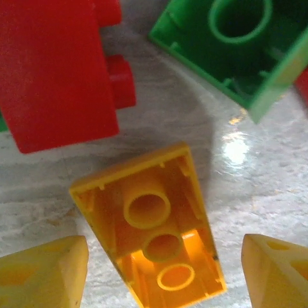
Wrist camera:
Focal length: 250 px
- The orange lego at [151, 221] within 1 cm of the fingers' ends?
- no
